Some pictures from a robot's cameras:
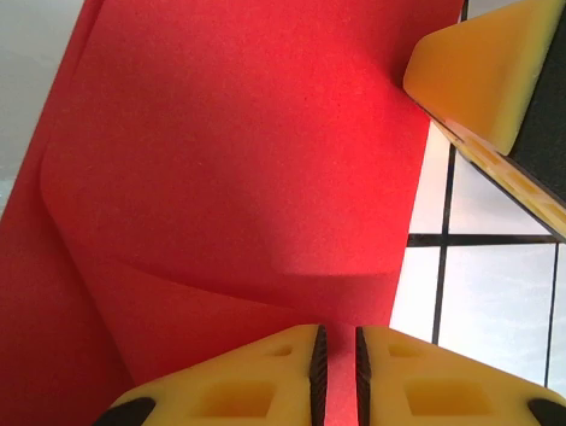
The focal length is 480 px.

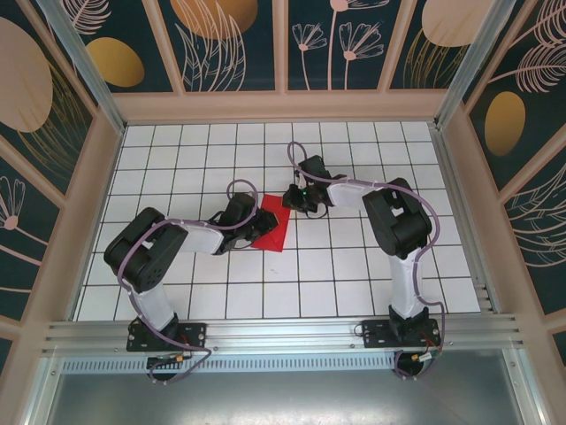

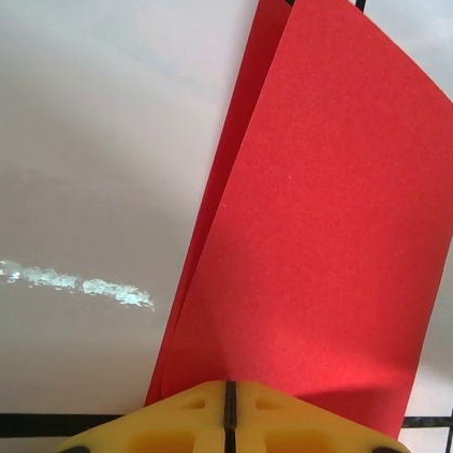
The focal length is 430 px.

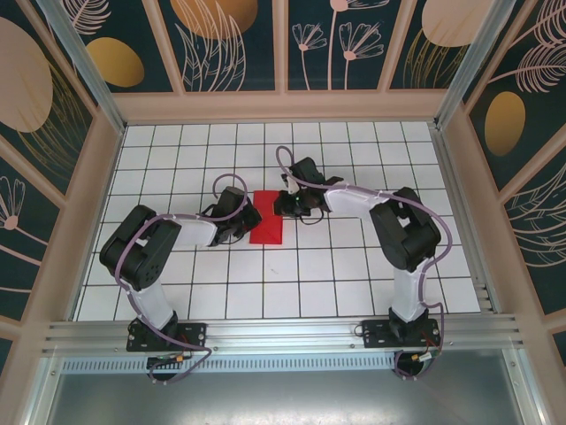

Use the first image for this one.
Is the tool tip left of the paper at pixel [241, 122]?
No
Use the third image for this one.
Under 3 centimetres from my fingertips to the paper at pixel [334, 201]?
No
